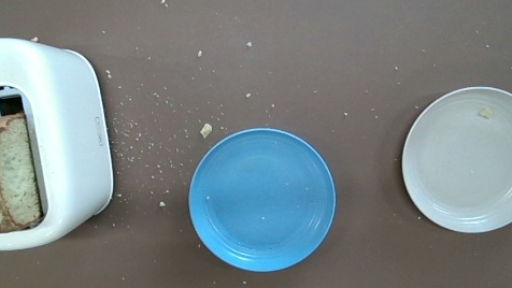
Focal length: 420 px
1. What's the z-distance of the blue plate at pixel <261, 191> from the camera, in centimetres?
Roughly 57.9 centimetres.
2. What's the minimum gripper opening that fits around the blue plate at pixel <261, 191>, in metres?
It's about 0.196 metres across.
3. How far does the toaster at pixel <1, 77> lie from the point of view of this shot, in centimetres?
Somewhere near 41.7 centimetres.
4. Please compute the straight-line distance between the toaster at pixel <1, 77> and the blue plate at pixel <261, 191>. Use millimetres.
Somewhere around 346 millimetres.
